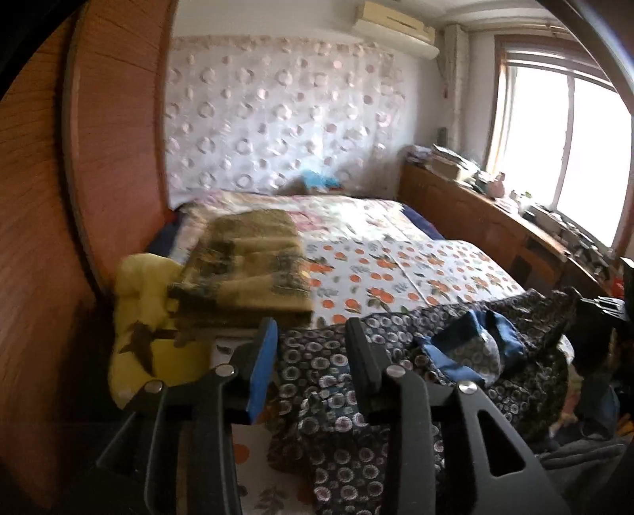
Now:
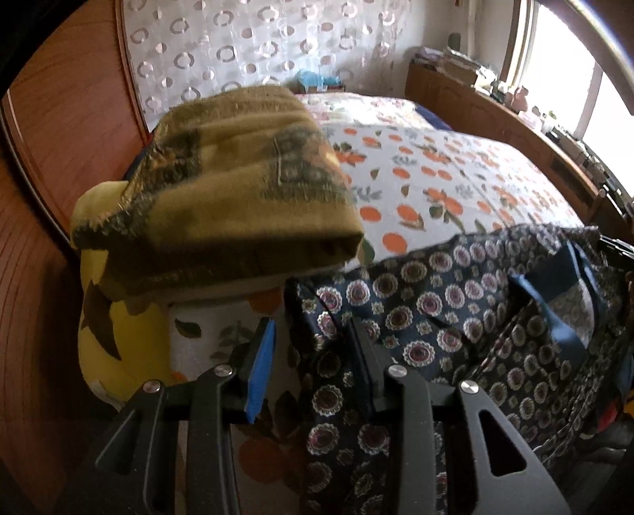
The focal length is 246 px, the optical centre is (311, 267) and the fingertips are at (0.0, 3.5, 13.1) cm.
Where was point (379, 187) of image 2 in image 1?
[337, 288]
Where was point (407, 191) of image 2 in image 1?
[355, 290]
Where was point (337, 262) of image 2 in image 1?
[303, 324]
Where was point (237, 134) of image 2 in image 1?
[256, 251]
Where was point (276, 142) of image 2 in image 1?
[278, 260]
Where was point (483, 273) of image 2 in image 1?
[388, 332]
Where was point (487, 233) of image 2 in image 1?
[404, 313]
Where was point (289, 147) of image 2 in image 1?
[284, 265]
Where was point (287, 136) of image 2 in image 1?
[284, 258]
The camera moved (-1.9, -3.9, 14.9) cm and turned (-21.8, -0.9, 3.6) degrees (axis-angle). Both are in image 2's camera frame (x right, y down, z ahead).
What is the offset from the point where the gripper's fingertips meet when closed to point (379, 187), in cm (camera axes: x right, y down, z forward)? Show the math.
Match in image 1: (337, 288)
Lens distortion: too large to triangulate
Estimated depth ≈ 21.4 cm
Right of the camera ≈ 6.3 cm
Down from the camera ≈ -7.3 cm
Offset = (right, down, depth) - fingertips = (6.3, -7.3, 21.4) - (0.0, 3.5, 13.1) = (6.3, -10.8, 8.3) cm
If I closed now, would that point be between the fingertips? no
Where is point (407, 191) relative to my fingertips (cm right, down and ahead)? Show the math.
Match in image 1: (355, 290)
Lens distortion: too large to triangulate
Estimated depth ≈ 21.4 cm
Right of the camera ≈ 9.1 cm
Down from the camera ≈ -7.2 cm
Offset = (right, down, depth) - fingertips = (9.1, -7.2, 21.4) - (0.0, 3.5, 13.1) = (9.1, -10.7, 8.3) cm
If I closed now, would that point be between the fingertips? no
